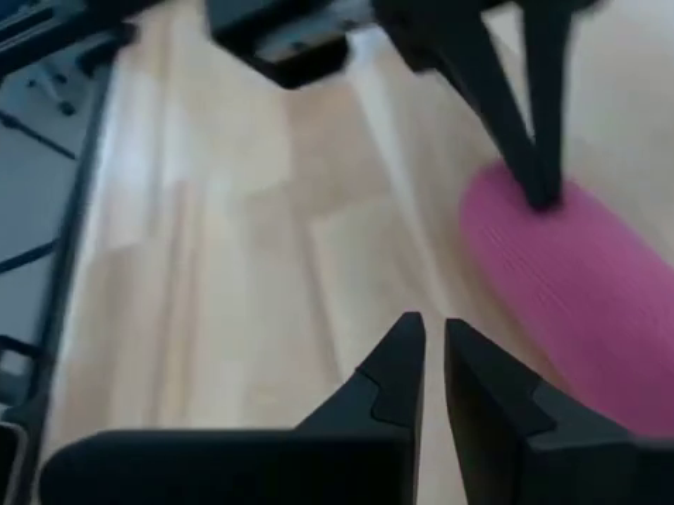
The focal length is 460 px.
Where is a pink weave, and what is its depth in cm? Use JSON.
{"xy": [662, 360], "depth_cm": 11.2}
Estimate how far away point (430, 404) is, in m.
0.161
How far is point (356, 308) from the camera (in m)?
0.191
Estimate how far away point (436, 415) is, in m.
0.159
